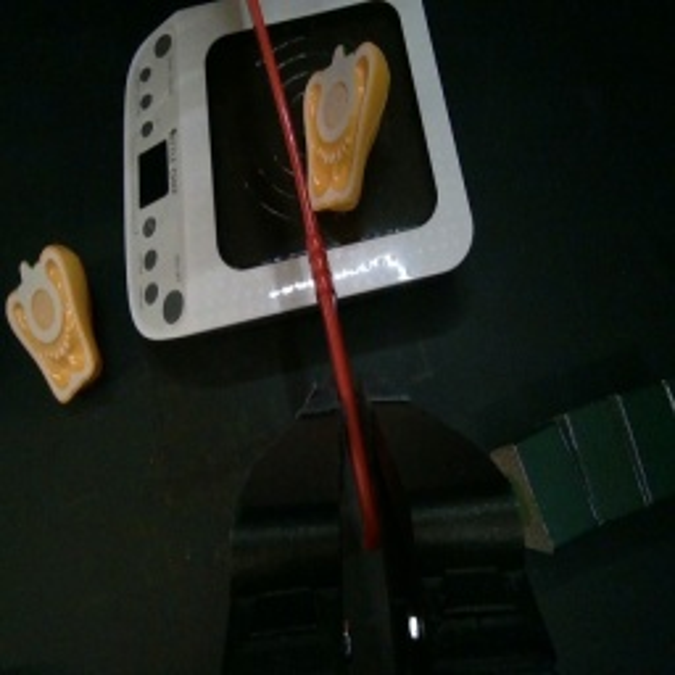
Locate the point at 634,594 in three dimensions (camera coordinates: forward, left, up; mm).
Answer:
(188, -137, -88)

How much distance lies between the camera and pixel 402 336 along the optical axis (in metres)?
0.225

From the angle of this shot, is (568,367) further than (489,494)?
Yes

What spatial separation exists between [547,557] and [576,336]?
8.6 centimetres

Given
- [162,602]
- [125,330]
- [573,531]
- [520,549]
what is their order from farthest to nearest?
[125,330], [162,602], [573,531], [520,549]

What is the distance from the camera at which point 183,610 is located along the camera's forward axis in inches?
7.88

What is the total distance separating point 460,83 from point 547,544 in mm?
203

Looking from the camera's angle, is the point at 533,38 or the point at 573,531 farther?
the point at 533,38

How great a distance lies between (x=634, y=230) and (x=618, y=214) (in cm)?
1.0

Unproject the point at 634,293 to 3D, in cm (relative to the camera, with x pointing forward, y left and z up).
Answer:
(21.9, -15.9, 1.8)

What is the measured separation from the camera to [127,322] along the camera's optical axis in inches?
9.45

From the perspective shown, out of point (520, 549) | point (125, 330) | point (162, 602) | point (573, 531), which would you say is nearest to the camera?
point (520, 549)

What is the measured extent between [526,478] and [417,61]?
0.548 feet

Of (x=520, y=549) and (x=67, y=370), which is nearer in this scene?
(x=520, y=549)

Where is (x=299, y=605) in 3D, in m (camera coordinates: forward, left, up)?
(0.067, 0.006, -0.033)

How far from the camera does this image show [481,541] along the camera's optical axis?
0.071m

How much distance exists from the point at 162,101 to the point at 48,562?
196 mm

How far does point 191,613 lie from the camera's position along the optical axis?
0.200m

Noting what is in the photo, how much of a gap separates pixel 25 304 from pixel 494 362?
0.258 meters

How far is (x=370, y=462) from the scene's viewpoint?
0.119m

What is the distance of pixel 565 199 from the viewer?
234mm

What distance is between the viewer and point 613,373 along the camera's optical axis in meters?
0.211

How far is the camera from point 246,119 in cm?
23.3
